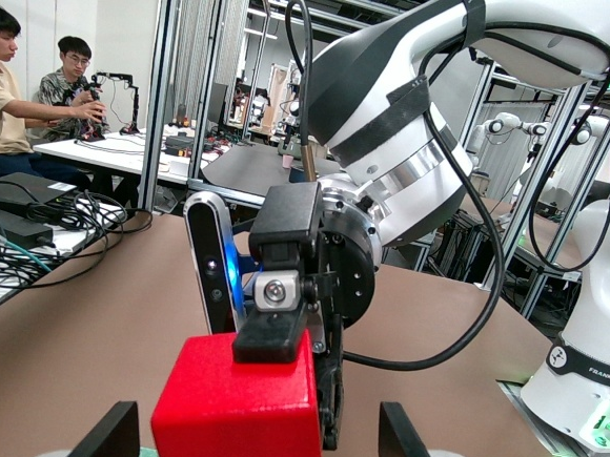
Q: At what distance from the camera does the red block at <237, 431> appear? No need to be exact. Tell me briefly.
A: Maybe 15 cm.
